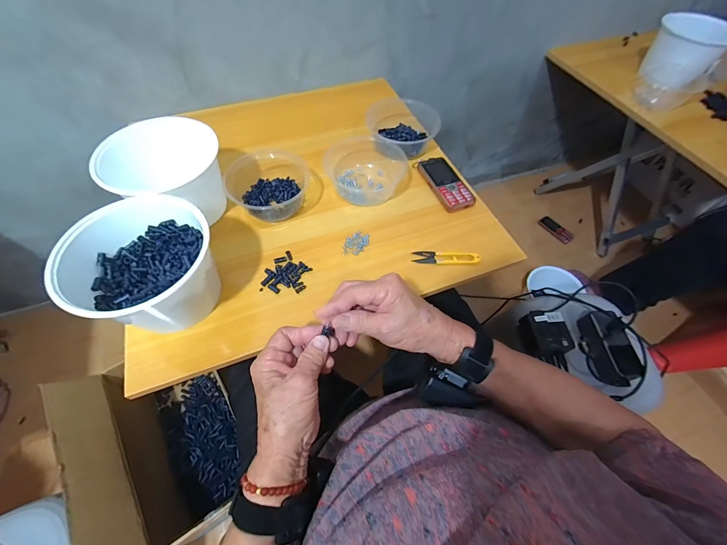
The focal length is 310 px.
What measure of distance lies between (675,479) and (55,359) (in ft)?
4.325

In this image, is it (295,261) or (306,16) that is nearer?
(295,261)

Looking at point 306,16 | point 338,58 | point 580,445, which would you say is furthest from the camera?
point 338,58

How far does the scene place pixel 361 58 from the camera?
2.459ft

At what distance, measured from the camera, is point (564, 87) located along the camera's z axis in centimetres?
113.3

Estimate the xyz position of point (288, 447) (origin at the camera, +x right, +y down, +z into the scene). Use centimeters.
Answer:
(-6.8, 16.0, 28.4)

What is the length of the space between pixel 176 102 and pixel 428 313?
724 mm

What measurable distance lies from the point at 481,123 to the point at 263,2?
0.763m

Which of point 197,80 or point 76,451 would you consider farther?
point 197,80

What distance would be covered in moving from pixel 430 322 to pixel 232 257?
0.322m

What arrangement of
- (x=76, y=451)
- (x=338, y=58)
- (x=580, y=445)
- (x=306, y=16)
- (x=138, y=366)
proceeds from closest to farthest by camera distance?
(x=580, y=445) < (x=138, y=366) < (x=76, y=451) < (x=306, y=16) < (x=338, y=58)

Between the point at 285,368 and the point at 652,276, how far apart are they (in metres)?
0.957

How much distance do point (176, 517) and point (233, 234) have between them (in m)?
0.672

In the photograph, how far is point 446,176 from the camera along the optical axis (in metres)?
0.586

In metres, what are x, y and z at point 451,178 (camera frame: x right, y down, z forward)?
(0.164, -0.176, 0.581)

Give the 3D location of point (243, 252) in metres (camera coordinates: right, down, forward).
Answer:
(-0.189, -0.031, 0.489)

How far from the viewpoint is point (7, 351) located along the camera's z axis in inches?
35.75

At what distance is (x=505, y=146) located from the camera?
3.888 ft

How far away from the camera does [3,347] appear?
90.5 centimetres

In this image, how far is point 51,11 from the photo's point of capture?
0.514 metres

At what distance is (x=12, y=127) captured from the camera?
604 millimetres

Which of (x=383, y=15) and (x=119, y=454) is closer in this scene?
(x=119, y=454)

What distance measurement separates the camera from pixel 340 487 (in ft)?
1.010
